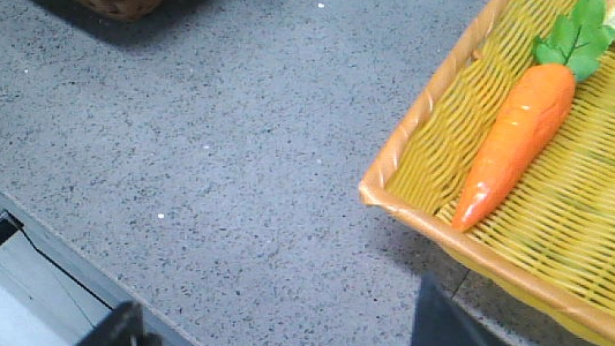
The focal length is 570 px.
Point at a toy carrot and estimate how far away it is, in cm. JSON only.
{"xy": [537, 104], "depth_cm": 36.2}
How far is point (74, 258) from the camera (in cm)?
37.1
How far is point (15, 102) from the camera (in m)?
0.433
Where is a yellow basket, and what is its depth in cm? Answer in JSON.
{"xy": [560, 245], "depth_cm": 34.3}
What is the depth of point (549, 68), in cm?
37.7
